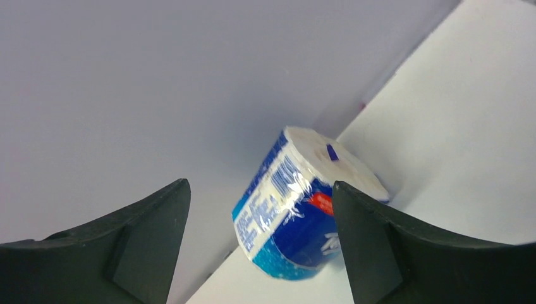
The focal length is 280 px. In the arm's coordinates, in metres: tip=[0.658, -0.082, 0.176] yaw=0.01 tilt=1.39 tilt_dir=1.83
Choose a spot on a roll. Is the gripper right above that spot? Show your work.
Roll: at (284, 221)
Spot straight below the gripper: (410, 214)
Offset right in the image ≈ -0.053 m
Offset up in the image ≈ -0.007 m
Image right, in the arm's axes = (cos(yaw), sin(yaw)) = (cos(0.01), sin(0.01)) = (1.000, 0.010)
Image up, in the arm's axes = (-sin(yaw), cos(yaw)) = (-0.010, 1.000)
Move = offset right * image right + offset up * image up = -0.053 * (1.000, 0.010) + (-0.007) * (-0.010, 1.000) = (-0.053, -0.008) m
New position = tip + move = (0.658, -0.082) + (-0.053, -0.008) = (0.605, -0.090) m
Length of the move = sqrt((-0.053)^2 + (-0.008)^2) = 0.054 m
Lined up (within 0.02 m)? 0.054 >= 0.02, so no
